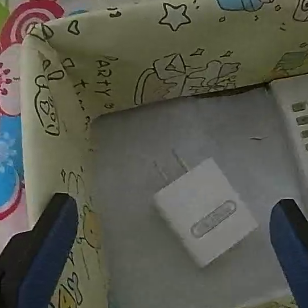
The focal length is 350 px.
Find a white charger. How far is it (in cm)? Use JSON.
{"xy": [204, 213], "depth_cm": 16.9}
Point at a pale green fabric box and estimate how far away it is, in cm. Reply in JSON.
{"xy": [53, 110], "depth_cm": 13.3}
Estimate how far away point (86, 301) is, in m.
0.114
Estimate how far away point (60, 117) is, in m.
0.140
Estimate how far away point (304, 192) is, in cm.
19.3
